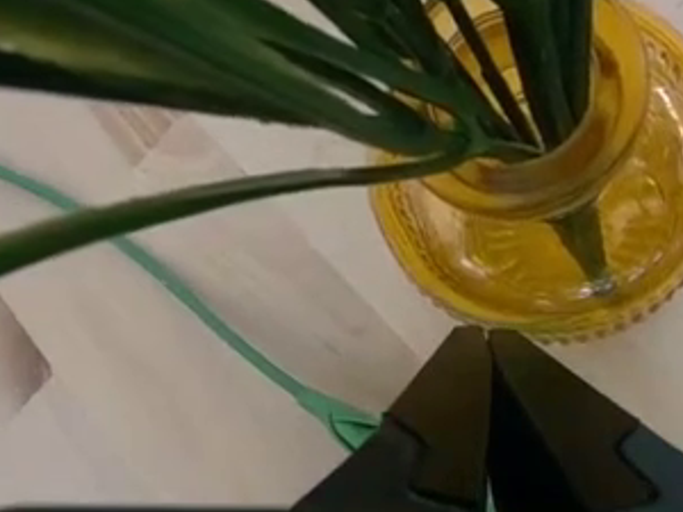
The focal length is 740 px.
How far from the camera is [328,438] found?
0.22m

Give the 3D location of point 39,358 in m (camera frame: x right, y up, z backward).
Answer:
(-0.101, -0.034, -0.260)

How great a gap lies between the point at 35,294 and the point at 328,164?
0.11 metres

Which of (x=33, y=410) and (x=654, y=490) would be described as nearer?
(x=654, y=490)

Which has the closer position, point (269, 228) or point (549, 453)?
point (549, 453)

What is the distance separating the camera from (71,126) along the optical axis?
0.27 metres

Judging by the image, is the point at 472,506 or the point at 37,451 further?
the point at 37,451

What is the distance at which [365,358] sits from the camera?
0.22m

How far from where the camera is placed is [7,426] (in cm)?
26.1

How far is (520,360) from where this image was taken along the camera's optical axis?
0.09 meters

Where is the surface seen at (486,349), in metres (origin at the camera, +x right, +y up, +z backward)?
(0.019, -0.012, -0.093)

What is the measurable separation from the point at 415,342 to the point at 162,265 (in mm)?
89

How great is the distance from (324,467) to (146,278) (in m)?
0.09

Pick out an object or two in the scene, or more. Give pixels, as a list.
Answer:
- yellow vase [565, 174]

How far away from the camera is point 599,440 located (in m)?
0.07

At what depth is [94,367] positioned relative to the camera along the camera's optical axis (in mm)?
252

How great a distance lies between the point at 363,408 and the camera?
218 mm

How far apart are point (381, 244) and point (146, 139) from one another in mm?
93
